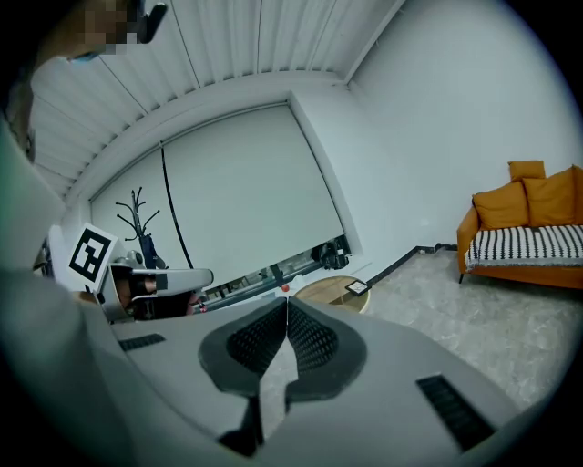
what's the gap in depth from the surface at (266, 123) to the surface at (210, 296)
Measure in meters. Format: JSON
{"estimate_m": 0.23}
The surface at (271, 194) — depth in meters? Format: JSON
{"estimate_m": 1.44}
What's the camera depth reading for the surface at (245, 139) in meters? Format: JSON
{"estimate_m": 1.40}
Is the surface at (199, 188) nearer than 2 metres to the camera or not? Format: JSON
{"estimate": true}
